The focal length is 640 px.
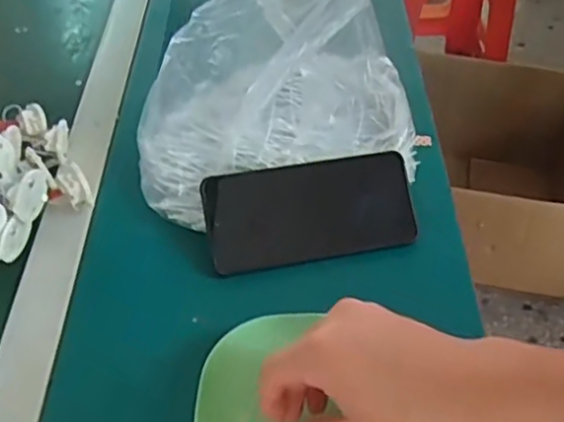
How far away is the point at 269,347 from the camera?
1.399 ft

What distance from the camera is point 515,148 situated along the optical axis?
157.3cm

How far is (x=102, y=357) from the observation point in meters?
0.45

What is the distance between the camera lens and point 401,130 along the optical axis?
55.4 cm

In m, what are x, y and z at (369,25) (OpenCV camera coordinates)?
(0.083, -0.175, 0.603)

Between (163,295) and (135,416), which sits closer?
(135,416)

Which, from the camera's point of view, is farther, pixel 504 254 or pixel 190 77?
pixel 504 254

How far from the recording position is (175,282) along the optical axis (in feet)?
1.58

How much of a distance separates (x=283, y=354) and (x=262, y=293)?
0.470 feet

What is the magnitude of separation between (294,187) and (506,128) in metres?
1.17

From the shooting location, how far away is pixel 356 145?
22.05 inches

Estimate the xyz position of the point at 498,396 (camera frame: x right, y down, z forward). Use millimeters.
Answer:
(106, 91, 311)

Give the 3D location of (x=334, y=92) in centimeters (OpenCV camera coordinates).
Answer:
(4.7, -10.6, 57.2)

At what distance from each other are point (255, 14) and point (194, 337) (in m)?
0.30

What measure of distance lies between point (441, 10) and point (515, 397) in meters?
1.72

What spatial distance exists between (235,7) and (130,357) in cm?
32.5

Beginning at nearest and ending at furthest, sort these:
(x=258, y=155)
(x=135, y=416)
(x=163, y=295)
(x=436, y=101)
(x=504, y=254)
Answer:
(x=135, y=416) < (x=163, y=295) < (x=258, y=155) < (x=504, y=254) < (x=436, y=101)

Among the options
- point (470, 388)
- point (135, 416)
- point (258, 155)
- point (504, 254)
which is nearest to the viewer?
point (470, 388)

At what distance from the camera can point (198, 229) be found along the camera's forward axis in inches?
20.25

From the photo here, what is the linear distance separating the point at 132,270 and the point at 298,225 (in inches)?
5.18

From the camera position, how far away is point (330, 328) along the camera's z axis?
33.7 cm

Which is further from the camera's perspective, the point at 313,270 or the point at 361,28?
the point at 361,28

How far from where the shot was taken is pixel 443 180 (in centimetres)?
55.6
